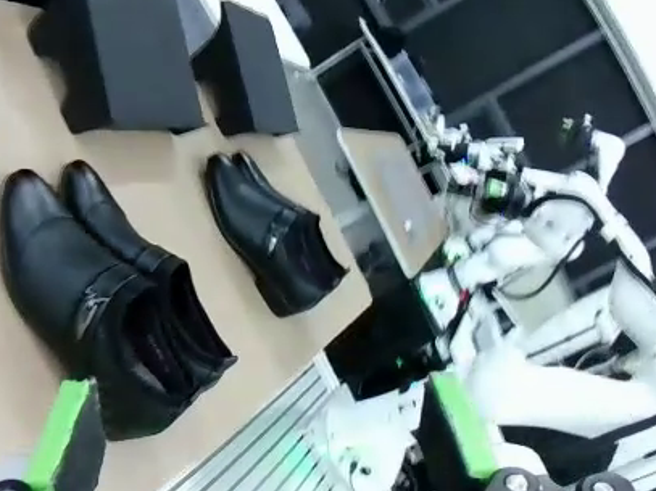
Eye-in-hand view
- What's the range from the camera to the surface at (608, 26)?
1) 404.1cm
2) 747.4cm
3) 218.5cm
4) 118.2cm
- 1)
- Give me the range from the camera to the surface at (120, 420).
1) 65.0cm
2) 46.4cm
3) 91.1cm
4) 33.1cm
- 2)
- Which is nearer to us in this shot, the surface at (490, 206) or the surface at (33, 280)?
1) the surface at (33, 280)
2) the surface at (490, 206)
- 1)
